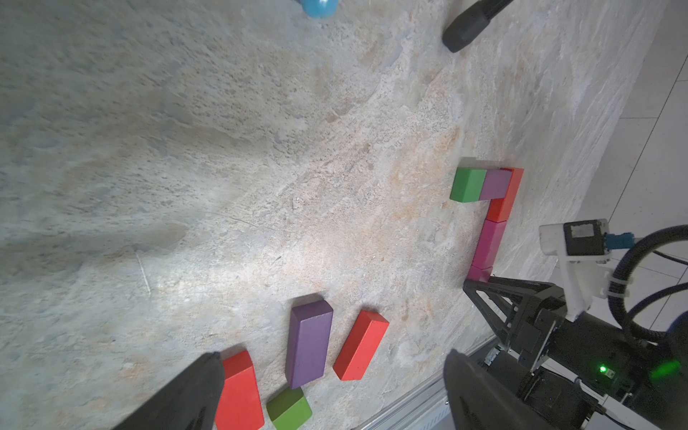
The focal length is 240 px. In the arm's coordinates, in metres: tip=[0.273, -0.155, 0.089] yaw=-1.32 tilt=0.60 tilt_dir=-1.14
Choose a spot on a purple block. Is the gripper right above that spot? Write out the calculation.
Purple block: pixel (495, 185)
Going straight down, the gripper lands at: (267, 271)
Offset right in the picture ~ 0.244 m
Offset up in the picture ~ 0.025 m
Picture right, in the arm's axes = (cos(yaw), sin(yaw)) = (cos(-1.32), sin(-1.32)) = (0.248, -0.969)
Picture up, in the arm's axes = (-sin(yaw), cos(yaw)) = (0.969, 0.248)
Move = offset right * picture right + offset up * picture up = 0.244 * (0.248, -0.969) + 0.025 * (0.969, 0.248) = (0.085, -0.230) m
Target = tip + move = (0.273, -0.155) + (0.085, -0.230) = (0.358, -0.385) m
Length of the move = sqrt(0.085**2 + (-0.230)**2) = 0.245 m
Lined up (within 0.02 m)? 0.245 >= 0.02, so no
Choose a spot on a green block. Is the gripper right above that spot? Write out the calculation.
Green block: pixel (467, 185)
Going straight down, the gripper lands at: (267, 271)
Offset right in the picture ~ 0.191 m
Offset up in the picture ~ 0.032 m
Picture right, in the arm's axes = (cos(yaw), sin(yaw)) = (cos(-1.32), sin(-1.32)) = (0.248, -0.969)
Picture up, in the arm's axes = (-sin(yaw), cos(yaw)) = (0.969, 0.248)
Move = offset right * picture right + offset up * picture up = 0.191 * (0.248, -0.969) + 0.032 * (0.969, 0.248) = (0.078, -0.177) m
Target = tip + move = (0.273, -0.155) + (0.078, -0.177) = (0.351, -0.332) m
Length of the move = sqrt(0.078**2 + (-0.177)**2) = 0.193 m
Lined up (within 0.02 m)? 0.193 >= 0.02, so no
